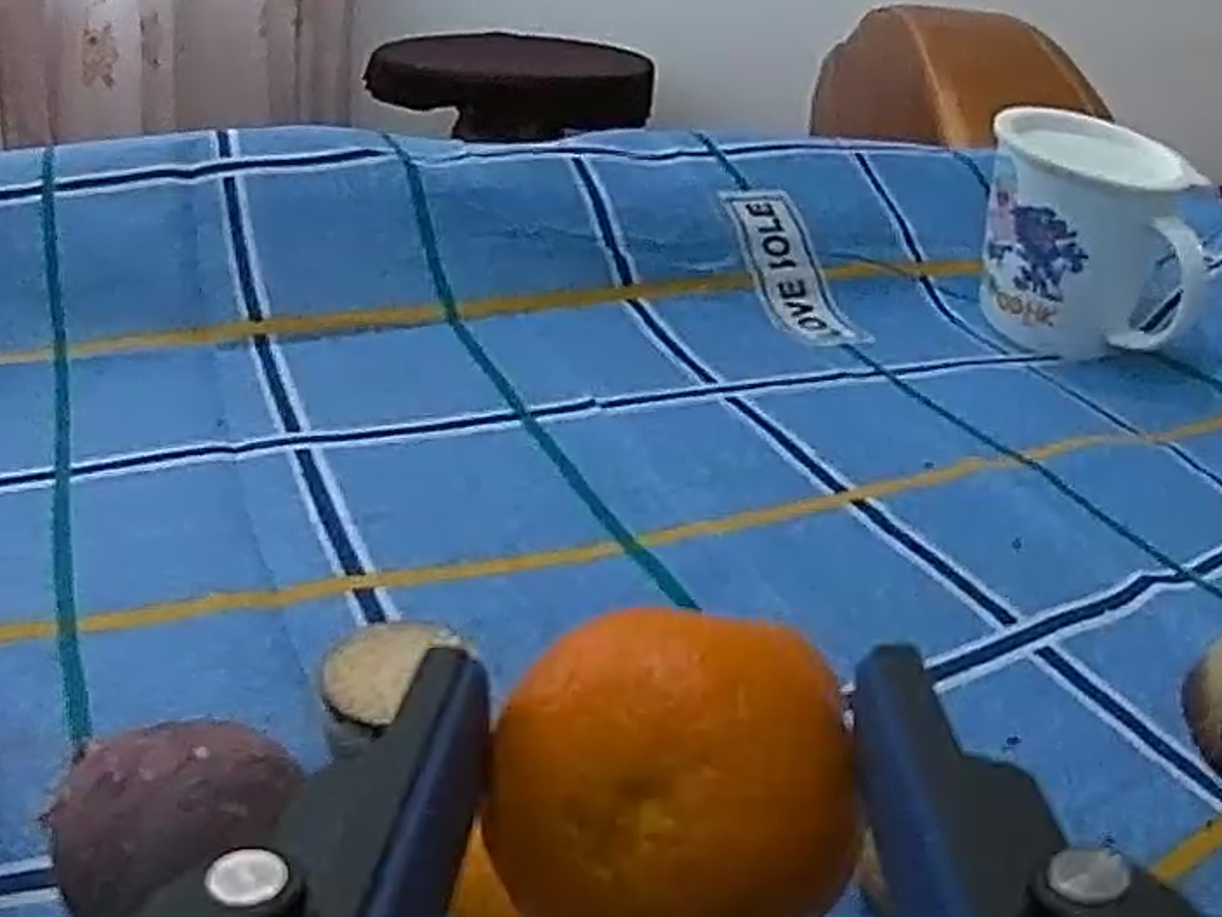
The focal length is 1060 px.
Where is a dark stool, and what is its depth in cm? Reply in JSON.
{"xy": [511, 84], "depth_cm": 200.8}
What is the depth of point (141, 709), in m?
0.213
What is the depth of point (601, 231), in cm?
45.0
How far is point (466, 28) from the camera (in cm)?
248.0
